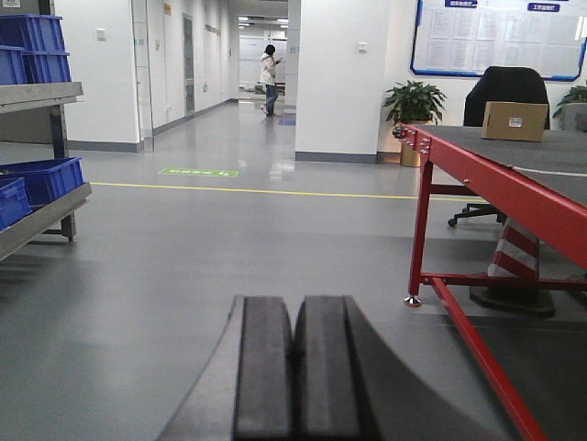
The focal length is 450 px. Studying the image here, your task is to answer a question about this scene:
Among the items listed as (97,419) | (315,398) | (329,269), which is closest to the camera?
(315,398)

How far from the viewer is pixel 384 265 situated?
97.51 inches

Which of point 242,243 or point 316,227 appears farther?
point 316,227

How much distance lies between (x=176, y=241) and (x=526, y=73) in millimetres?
2507

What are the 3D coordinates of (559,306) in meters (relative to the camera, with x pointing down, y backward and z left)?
(0.452, -2.061, -1.204)

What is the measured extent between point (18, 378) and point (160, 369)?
44.7cm

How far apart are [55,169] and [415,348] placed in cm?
178.8

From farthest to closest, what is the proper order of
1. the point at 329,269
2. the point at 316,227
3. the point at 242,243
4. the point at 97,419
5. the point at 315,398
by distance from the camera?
the point at 316,227, the point at 242,243, the point at 329,269, the point at 97,419, the point at 315,398

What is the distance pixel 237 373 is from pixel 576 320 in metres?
2.265

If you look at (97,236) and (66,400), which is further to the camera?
(97,236)

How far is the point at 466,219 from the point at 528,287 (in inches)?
52.73

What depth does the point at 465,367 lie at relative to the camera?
1.639 metres

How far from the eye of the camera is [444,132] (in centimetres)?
206.7

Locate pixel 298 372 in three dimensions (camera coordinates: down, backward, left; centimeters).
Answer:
(3.8, -10.5, -0.1)

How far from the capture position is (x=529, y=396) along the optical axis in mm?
1494

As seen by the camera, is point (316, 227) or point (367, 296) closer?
point (367, 296)

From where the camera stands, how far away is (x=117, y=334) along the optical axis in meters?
1.743

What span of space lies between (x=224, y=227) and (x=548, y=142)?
74.53 inches

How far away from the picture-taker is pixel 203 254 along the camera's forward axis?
8.207 feet

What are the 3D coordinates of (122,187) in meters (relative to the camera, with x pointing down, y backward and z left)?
(-0.149, -3.818, 1.416)

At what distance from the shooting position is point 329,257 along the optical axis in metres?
2.544

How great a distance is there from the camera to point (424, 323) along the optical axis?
6.285ft

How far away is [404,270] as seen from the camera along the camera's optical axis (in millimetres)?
2407
